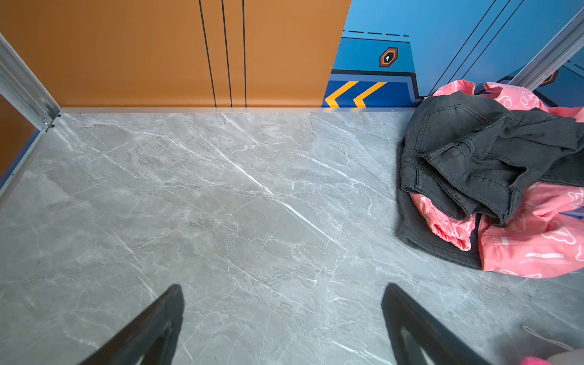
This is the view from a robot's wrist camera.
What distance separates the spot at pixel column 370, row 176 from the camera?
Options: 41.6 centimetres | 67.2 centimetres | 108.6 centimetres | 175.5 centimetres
41.6 centimetres
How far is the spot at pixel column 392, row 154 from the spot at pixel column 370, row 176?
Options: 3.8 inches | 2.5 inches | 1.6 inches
3.8 inches
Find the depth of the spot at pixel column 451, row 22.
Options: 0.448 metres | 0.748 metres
0.448 metres
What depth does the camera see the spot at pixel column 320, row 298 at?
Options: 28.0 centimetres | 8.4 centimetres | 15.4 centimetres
28.0 centimetres
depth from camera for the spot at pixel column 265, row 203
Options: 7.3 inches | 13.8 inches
13.8 inches
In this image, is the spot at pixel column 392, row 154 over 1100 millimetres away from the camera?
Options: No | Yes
No
